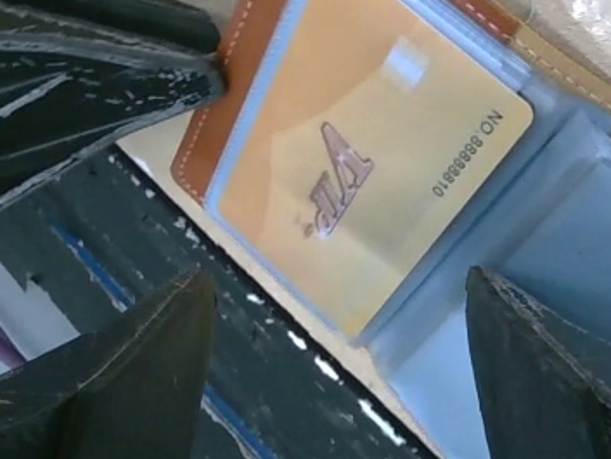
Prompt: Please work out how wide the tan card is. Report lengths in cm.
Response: 5.4 cm

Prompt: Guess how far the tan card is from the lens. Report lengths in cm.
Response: 15.0 cm

